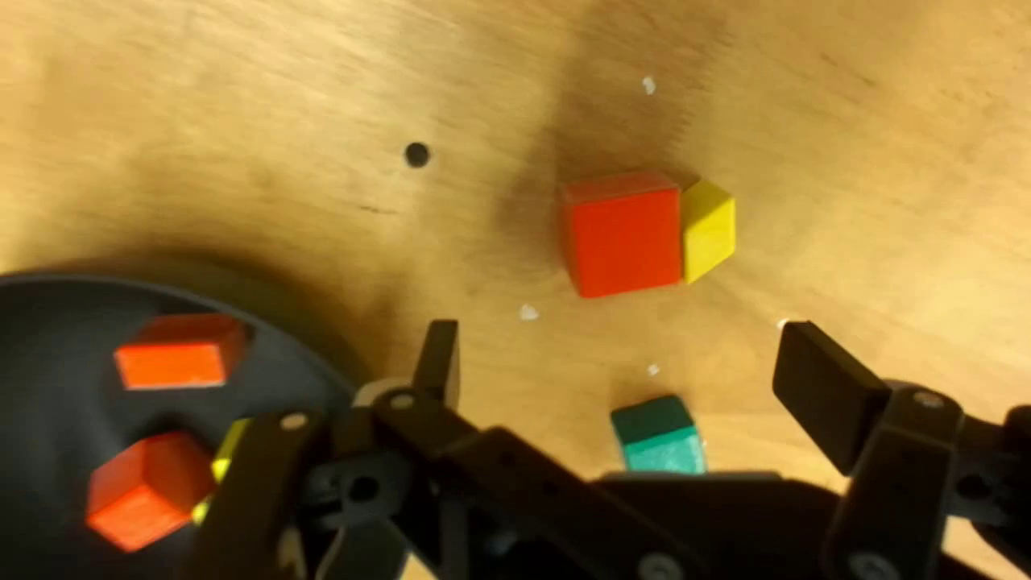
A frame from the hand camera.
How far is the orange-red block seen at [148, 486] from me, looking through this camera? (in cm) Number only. 21.8
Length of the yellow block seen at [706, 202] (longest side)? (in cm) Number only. 3.3
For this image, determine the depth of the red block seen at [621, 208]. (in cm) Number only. 19.8
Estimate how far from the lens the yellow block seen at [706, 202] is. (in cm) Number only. 21.5
